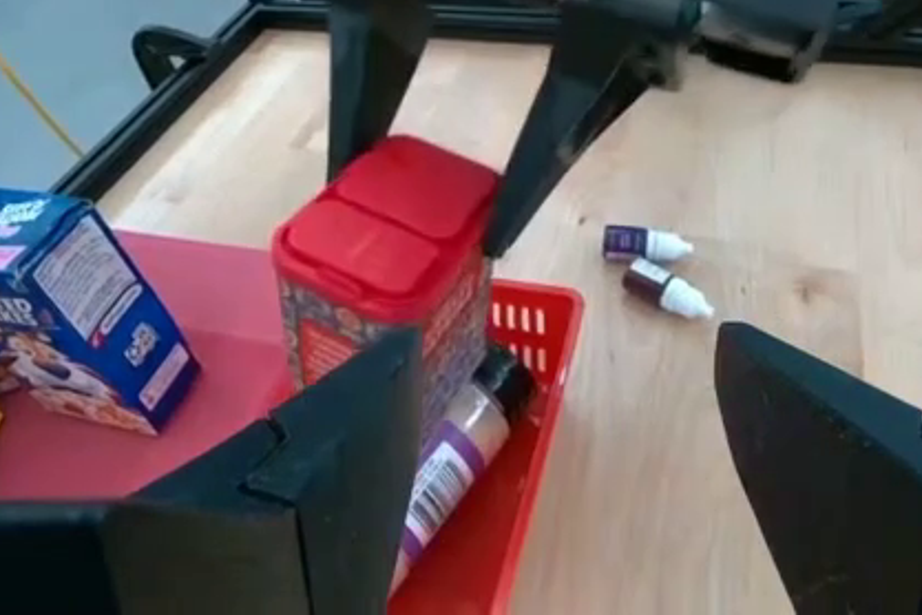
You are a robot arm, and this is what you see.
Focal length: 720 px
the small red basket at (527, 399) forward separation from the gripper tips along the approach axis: 16.9 cm
